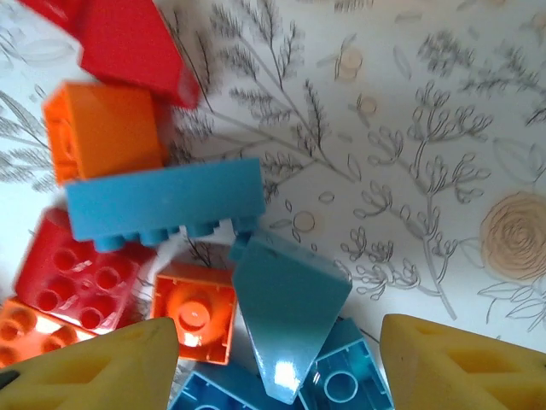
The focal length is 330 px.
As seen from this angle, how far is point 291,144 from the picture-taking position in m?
0.14

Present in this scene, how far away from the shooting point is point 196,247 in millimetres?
140

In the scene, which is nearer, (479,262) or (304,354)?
(304,354)

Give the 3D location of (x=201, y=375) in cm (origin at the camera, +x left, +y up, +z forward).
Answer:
(2.7, -6.2, 12.0)

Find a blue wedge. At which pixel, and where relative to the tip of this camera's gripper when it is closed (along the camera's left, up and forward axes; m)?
[290, 312], offset (-0.004, 0.000, 0.018)

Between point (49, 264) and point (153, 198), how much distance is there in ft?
0.17

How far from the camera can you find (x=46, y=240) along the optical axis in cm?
12.2

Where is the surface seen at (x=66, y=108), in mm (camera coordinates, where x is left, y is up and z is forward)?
(66, 31, 104)

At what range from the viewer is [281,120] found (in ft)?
0.45

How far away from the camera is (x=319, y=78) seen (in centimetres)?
13.7

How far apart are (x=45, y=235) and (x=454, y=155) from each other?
0.17 metres

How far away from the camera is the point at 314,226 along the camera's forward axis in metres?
0.14

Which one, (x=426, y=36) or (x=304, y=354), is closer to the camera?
(x=304, y=354)

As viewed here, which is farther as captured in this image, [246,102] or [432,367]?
[246,102]

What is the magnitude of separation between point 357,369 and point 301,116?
0.10 metres

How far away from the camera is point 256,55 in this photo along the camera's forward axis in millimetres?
135

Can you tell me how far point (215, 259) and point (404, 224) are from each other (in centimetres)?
8.2

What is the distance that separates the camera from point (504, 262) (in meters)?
0.15
